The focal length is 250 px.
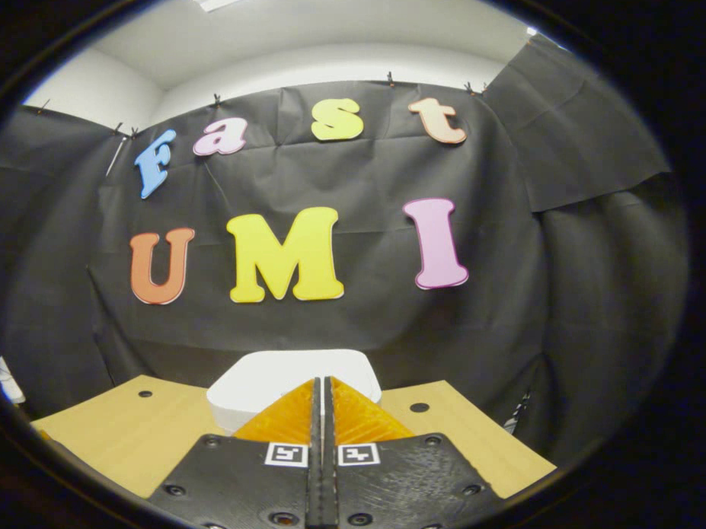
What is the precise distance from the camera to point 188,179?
0.699 metres

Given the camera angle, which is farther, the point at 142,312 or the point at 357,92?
the point at 357,92

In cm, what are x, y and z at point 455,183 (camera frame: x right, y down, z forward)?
(34.0, -29.7, 70.7)

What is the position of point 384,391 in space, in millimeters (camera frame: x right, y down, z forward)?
(117, 466, 689)

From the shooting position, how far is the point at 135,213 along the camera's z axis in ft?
2.177

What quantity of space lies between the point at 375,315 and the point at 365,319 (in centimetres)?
3.3

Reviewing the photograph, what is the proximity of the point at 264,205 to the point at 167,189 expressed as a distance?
43.9 centimetres

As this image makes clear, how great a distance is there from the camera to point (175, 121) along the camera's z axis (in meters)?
0.713

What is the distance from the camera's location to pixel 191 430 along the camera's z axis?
1.218 ft

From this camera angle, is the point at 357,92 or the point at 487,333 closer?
the point at 487,333

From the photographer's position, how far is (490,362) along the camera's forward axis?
68.3cm

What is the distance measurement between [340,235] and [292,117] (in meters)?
0.584

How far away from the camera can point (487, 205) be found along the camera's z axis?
707 mm

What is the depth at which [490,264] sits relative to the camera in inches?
27.41

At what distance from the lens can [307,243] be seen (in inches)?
27.63

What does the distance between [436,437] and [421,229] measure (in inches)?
26.73

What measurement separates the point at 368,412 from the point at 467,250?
69.2 centimetres

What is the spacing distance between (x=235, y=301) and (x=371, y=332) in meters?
0.425

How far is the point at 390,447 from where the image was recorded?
0.208ft

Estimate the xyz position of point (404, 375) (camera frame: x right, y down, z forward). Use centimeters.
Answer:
(17.5, 40.3, 70.0)
